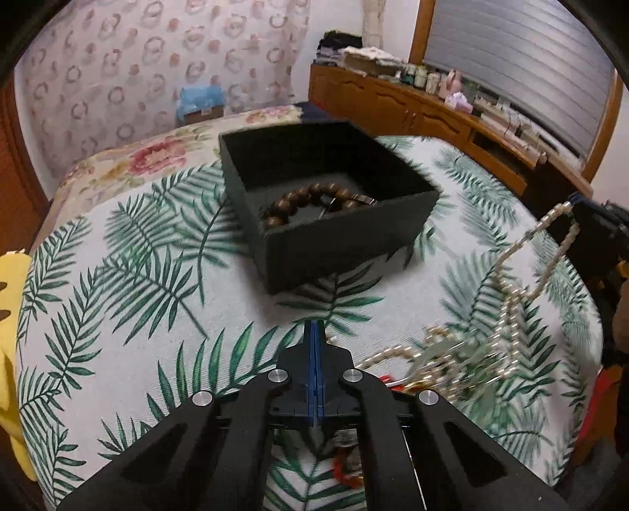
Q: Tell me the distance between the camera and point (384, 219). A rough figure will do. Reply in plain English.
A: 139 millimeters or so.
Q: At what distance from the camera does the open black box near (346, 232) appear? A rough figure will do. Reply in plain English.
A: That's 131 millimeters.
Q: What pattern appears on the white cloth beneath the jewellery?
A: The white cloth has a pattern of green fern-like or palm-like leaves.
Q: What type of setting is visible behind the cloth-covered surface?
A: The setting is an indoor room with wooden cabinets along the wall and a window with a closed grey blind or shutter.
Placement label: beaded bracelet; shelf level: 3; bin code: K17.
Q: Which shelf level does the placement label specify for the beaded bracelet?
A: The placement label specifies shelf level 3.
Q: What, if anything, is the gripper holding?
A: The gripper does not appear to be holding anything.
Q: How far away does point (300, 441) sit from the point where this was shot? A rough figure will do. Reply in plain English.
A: Maybe 100 millimeters.
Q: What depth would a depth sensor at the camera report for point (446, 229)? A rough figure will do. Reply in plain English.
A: About 211 millimeters from the camera.
